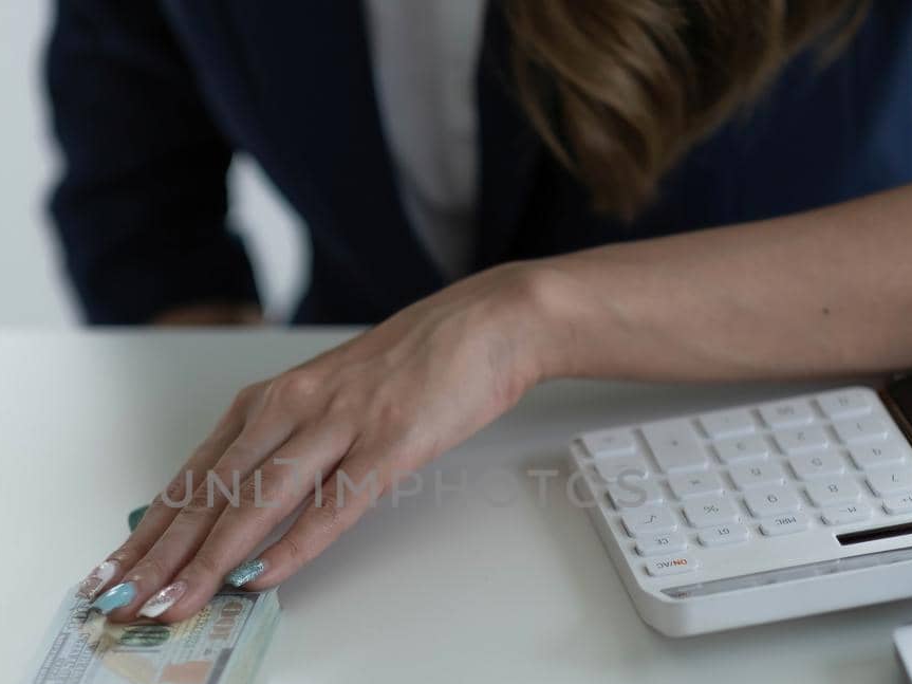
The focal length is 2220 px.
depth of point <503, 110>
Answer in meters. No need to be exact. It's about 1.07 m away.
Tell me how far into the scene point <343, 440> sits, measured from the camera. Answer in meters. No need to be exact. The camera is 0.84 m from point <343, 440>.
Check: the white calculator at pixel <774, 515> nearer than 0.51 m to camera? no
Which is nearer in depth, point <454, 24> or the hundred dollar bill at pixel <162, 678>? Pretty sure it's the hundred dollar bill at pixel <162, 678>.
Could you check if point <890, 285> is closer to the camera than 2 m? yes
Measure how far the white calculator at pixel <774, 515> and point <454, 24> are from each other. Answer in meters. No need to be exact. Close to 0.39 m.
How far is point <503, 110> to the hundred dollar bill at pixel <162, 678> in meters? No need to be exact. 0.42 m
